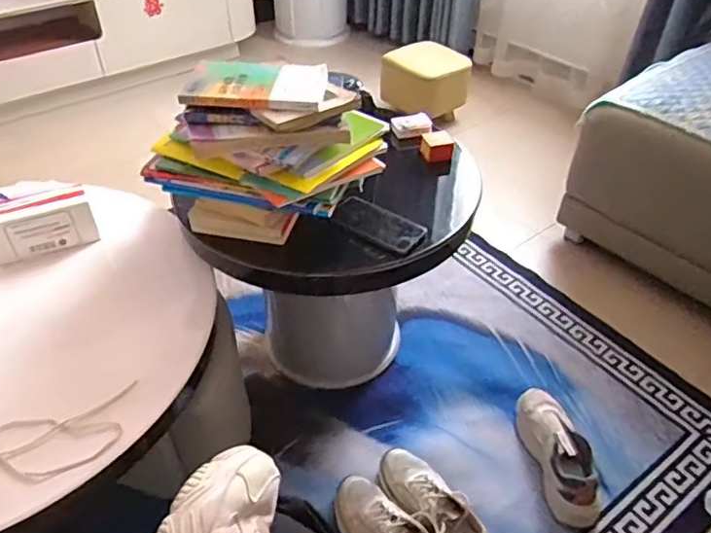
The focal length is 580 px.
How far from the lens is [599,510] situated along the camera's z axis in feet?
3.605

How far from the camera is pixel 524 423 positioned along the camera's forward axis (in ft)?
4.120

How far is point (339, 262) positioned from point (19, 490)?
0.558 meters

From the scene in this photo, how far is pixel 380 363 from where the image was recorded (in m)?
1.391

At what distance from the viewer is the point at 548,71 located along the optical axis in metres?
2.408

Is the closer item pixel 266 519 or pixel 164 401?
pixel 266 519

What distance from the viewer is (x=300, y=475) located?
1.195 metres

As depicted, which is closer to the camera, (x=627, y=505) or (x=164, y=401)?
(x=164, y=401)

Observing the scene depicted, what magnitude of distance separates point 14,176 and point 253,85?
1849 mm

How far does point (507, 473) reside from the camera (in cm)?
119.9

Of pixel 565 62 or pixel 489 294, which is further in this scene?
pixel 565 62

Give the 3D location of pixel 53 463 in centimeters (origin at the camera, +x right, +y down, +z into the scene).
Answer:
(-39.5, 25.9, 75.8)

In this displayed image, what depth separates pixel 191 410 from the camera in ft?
3.221

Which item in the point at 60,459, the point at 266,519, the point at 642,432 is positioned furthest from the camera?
the point at 642,432

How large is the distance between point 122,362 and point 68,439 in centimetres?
19.2

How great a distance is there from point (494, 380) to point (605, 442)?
0.275 metres

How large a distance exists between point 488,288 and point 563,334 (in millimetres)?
234

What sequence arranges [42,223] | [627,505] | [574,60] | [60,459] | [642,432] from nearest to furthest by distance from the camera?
1. [60,459]
2. [42,223]
3. [627,505]
4. [642,432]
5. [574,60]

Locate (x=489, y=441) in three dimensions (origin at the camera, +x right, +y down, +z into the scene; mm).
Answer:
(294, 384, 1262)

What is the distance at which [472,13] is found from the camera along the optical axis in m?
2.500

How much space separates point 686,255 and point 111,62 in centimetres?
219.8

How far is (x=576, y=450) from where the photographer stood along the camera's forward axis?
3.769 ft

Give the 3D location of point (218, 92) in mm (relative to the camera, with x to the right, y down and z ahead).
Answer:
(-204, -257, 874)
